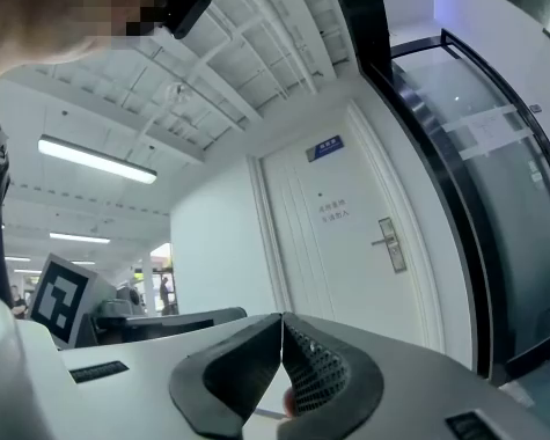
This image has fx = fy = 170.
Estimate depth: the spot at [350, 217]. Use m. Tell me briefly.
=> The spot at [350, 217] has a depth from the camera of 1.07 m.
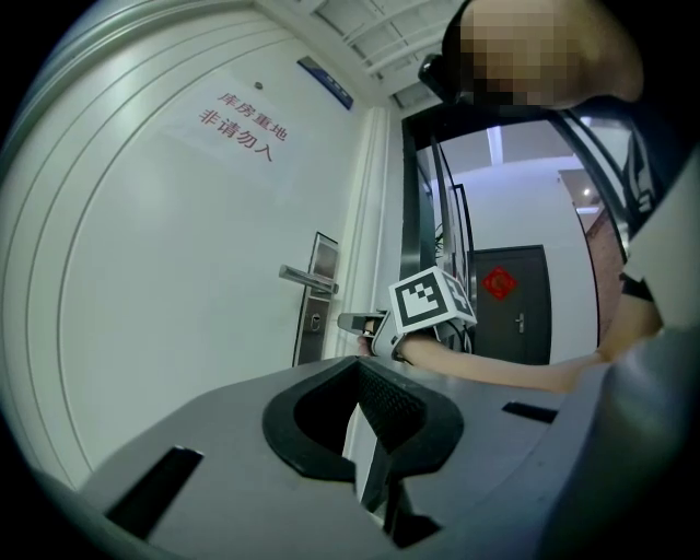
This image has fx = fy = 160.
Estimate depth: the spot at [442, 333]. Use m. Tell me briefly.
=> The spot at [442, 333] has a depth from the camera of 0.19 m.
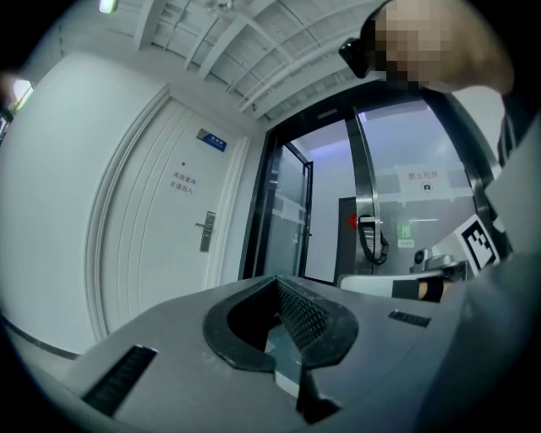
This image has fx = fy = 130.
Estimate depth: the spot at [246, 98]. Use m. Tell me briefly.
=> The spot at [246, 98] has a depth from the camera of 1.24 m.
